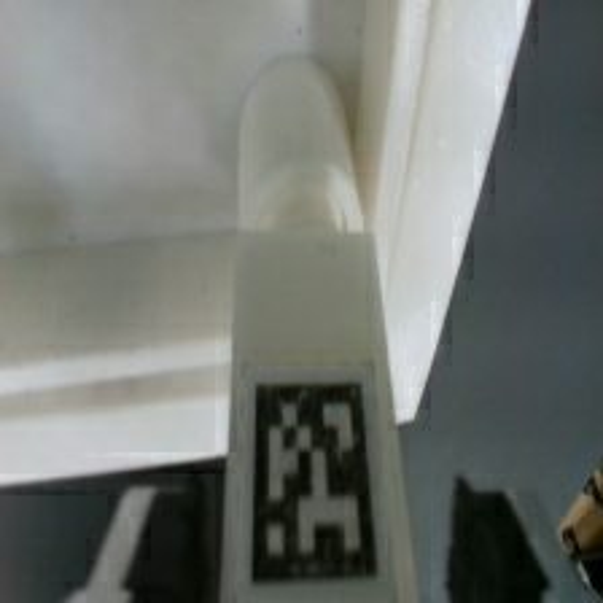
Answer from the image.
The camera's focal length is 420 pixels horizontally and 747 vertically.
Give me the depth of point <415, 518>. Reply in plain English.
Relative to the camera, point <415, 518> sits at a depth of 26.5 cm.

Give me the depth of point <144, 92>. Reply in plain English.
Relative to the camera, point <144, 92> sits at a depth of 12.1 cm.

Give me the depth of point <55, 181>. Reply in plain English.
Relative to the camera, point <55, 181> sits at a depth of 13.0 cm.

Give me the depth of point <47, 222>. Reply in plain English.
Relative to the camera, point <47, 222> sits at a depth of 13.5 cm.

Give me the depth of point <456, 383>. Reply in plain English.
Relative to the camera, point <456, 383> sits at a depth of 20.7 cm.

